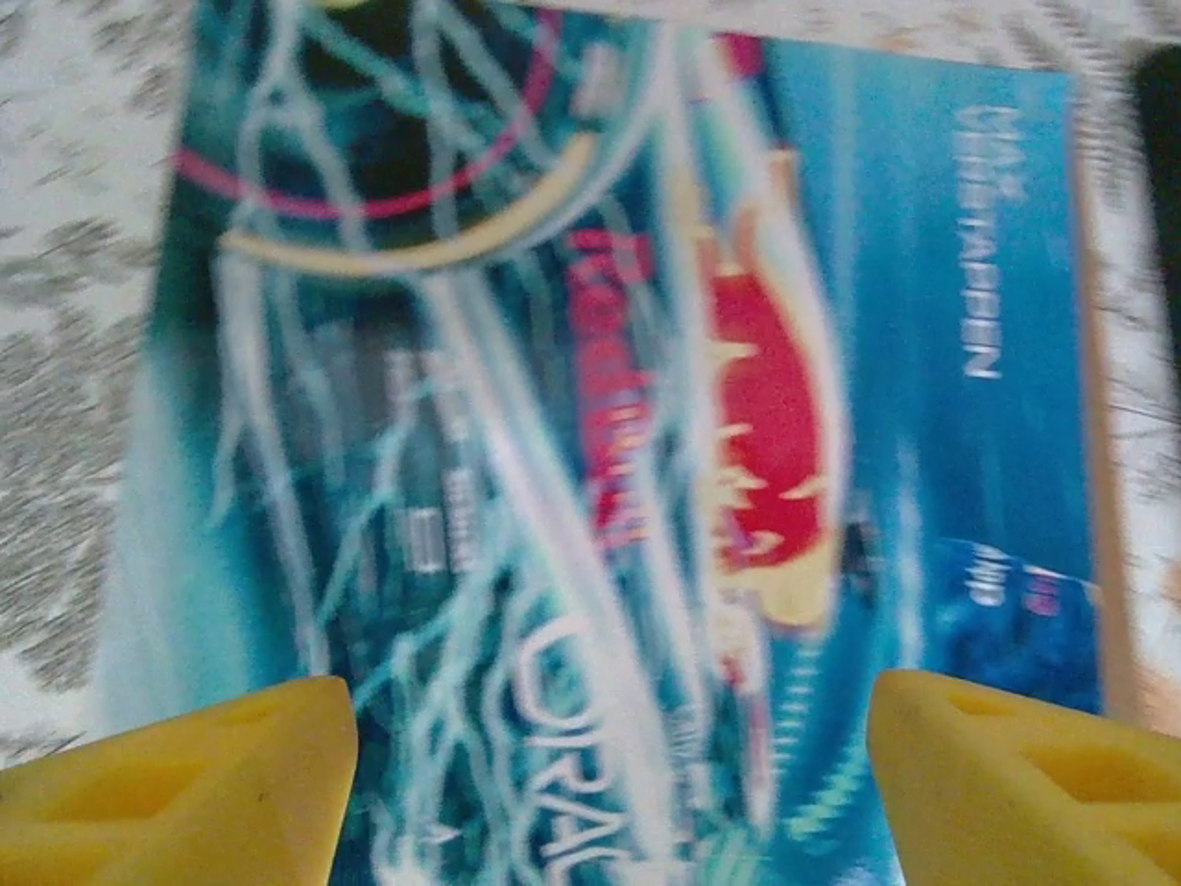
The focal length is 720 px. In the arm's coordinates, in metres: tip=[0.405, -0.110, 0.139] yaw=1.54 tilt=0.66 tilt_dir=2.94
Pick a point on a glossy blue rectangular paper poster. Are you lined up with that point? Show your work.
Glossy blue rectangular paper poster: pixel (609, 401)
Going straight down, the gripper lands at: (555, 641)
Error right in the image: about 0.016 m
Error up in the image: about 0.072 m
Image right, in the arm's axes = (cos(yaw), sin(yaw)) = (cos(1.54), sin(1.54)) = (0.031, 1.000)
Image up, in the arm's axes = (-sin(yaw), cos(yaw)) = (-1.000, 0.031)
Move = error right * image right + error up * image up = 0.016 * (0.031, 1.000) + 0.072 * (-1.000, 0.031) = (-0.072, 0.018) m
Target = tip + move = (0.405, -0.110) + (-0.072, 0.018) = (0.333, -0.092) m
Distance to move = sqrt((-0.072)^2 + 0.018^2) = 0.074 m
Lined up (within 0.02 m)? 0.074 >= 0.02, so no
